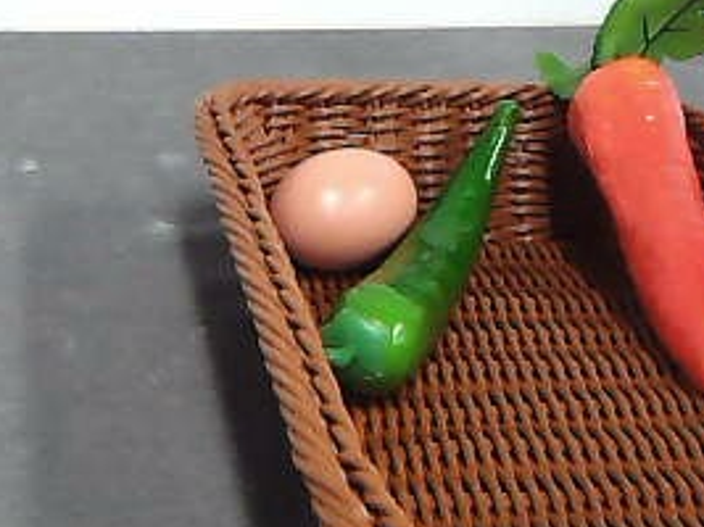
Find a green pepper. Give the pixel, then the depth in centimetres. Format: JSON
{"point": [420, 272], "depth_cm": 38.8}

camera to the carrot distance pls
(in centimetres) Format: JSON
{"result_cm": 42.5}

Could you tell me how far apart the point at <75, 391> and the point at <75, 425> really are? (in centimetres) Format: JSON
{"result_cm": 2.1}

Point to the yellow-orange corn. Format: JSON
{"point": null}

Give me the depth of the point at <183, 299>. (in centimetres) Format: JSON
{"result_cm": 44.5}

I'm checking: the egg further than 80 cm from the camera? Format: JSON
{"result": false}

